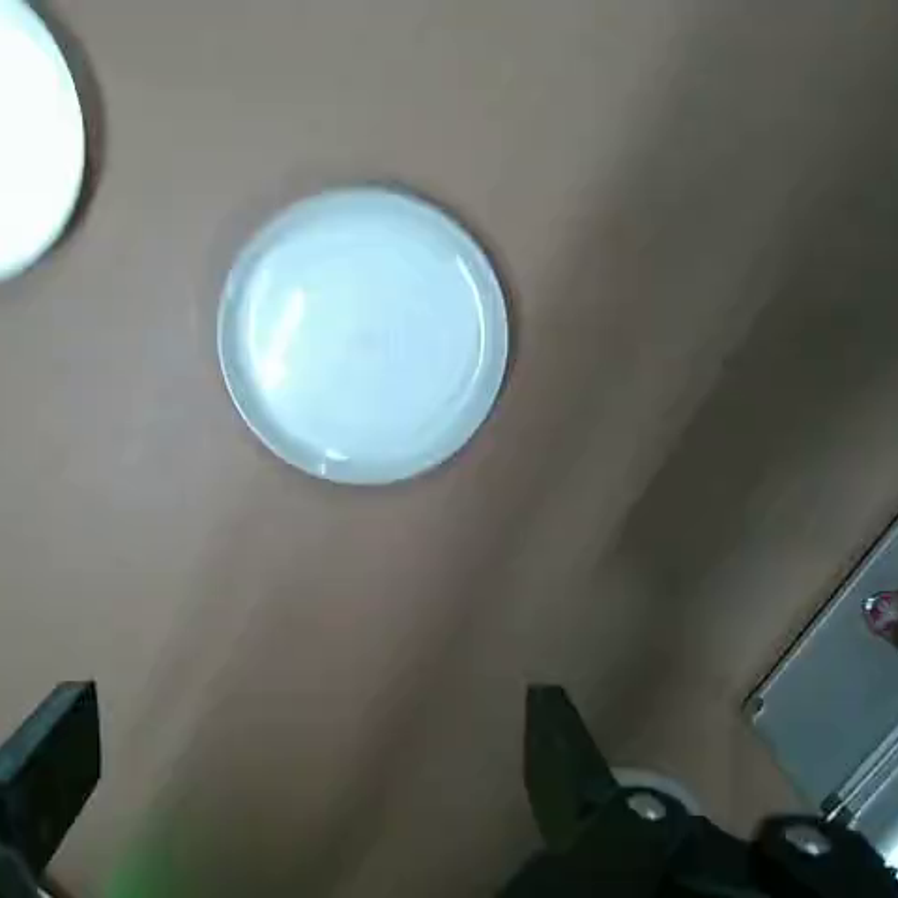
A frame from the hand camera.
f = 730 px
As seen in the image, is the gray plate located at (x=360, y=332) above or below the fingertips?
above
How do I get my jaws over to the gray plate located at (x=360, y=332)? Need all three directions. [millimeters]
right by 6 millimeters, up by 92 millimeters, forward by 331 millimeters
